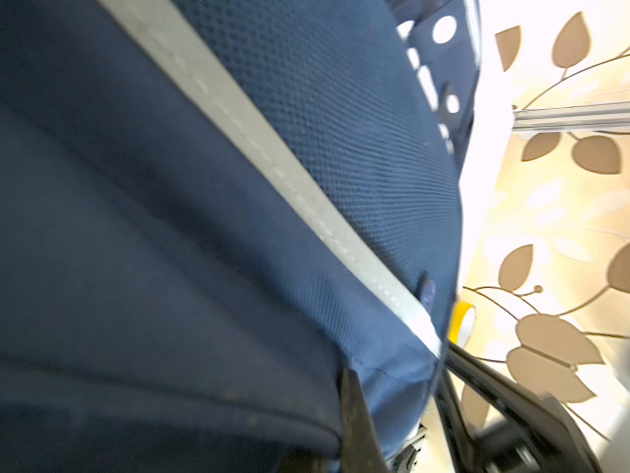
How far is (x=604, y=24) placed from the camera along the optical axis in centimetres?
37.1

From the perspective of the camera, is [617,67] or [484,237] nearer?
[617,67]

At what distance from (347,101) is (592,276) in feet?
2.20

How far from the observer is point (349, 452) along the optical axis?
0.06 m

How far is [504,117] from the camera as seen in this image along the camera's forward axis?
0.53m

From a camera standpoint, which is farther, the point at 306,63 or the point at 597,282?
the point at 597,282

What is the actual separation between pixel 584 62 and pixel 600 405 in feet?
1.87

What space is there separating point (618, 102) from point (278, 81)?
0.76 m

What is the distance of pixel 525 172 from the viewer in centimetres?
58.6

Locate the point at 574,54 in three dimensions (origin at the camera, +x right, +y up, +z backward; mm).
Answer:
(459, 300, -430)

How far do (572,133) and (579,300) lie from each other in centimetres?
34.4

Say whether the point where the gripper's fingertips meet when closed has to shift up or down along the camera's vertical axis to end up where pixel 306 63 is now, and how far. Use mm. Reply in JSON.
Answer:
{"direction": "up", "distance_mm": 88}

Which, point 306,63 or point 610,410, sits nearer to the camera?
point 306,63

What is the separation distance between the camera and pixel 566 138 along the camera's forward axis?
1.795ft

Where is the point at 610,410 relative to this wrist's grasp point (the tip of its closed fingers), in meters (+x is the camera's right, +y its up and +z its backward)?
(0.501, -0.231, -0.321)

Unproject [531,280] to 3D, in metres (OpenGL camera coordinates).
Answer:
(0.466, -0.089, -0.533)

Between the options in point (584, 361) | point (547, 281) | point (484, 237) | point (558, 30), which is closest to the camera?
point (558, 30)

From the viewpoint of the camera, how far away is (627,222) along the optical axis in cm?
45.2

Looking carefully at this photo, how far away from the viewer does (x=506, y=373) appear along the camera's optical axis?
20.60 inches

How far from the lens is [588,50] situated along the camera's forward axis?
41.3 centimetres

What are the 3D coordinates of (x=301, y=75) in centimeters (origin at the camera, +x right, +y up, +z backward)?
(-0.3, 3.5, -6.1)

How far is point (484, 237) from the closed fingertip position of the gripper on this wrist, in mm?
661

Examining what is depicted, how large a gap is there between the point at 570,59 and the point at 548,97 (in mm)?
99

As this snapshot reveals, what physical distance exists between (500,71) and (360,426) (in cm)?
62.0

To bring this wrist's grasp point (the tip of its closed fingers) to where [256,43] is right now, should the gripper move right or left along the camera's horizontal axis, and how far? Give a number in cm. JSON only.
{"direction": "left", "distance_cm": 1.9}

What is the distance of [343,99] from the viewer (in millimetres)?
69

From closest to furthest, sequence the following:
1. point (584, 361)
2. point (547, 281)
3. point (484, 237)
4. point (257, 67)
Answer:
point (257, 67) → point (584, 361) → point (547, 281) → point (484, 237)
